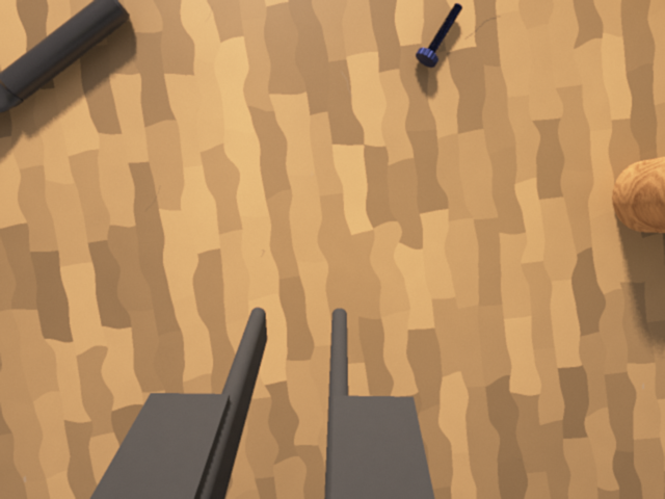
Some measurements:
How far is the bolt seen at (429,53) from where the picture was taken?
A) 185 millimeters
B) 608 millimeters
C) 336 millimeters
A)
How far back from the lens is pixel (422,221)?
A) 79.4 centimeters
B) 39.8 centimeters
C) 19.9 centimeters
C)
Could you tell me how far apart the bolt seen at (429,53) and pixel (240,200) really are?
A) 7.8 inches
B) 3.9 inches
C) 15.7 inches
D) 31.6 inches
B)
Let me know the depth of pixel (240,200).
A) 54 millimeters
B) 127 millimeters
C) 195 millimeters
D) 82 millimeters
C)
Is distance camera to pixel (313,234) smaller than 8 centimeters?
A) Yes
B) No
B)
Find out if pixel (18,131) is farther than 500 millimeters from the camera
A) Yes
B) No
B)
